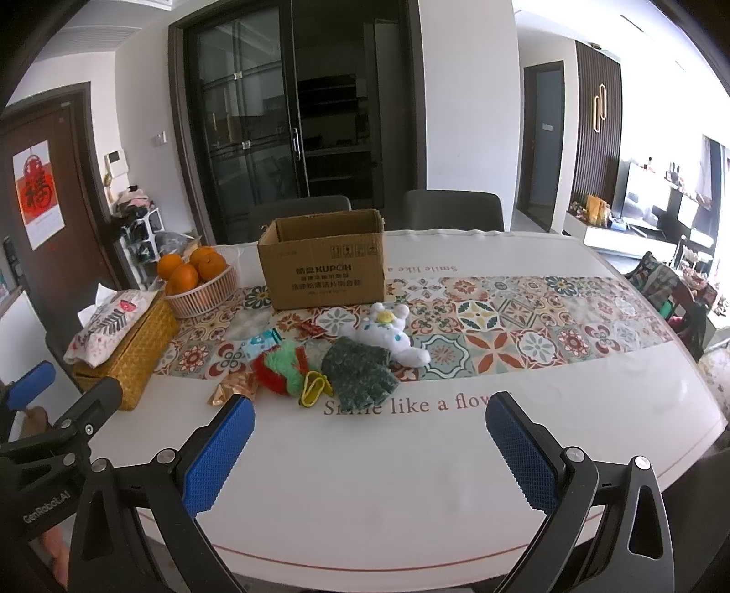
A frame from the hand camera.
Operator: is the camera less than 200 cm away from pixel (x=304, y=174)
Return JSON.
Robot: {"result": true}
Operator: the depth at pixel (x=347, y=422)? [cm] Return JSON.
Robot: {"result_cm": 36.0}
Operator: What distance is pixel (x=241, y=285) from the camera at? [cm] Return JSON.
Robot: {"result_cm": 66.6}
